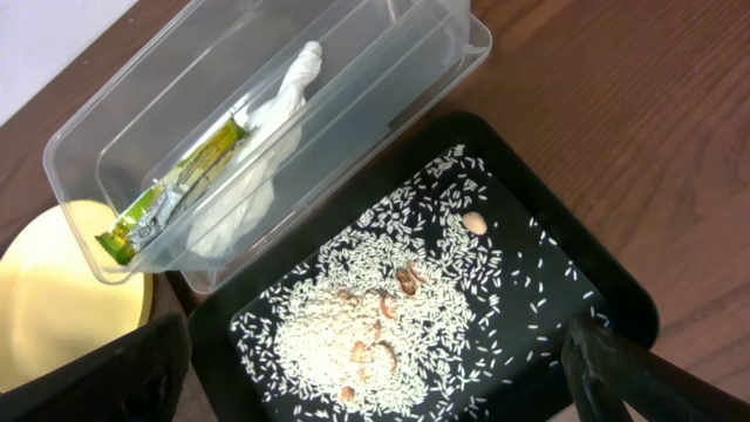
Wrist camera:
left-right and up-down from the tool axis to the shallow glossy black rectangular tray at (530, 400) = 10.2 centimetres to the right, 14.3 centimetres down
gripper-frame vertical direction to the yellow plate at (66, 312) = down
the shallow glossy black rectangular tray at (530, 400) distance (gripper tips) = 20.2 centimetres
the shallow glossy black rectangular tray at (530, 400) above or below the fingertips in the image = below
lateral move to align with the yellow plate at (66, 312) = 29.1 centimetres to the left
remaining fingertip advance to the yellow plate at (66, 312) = 21.0 centimetres
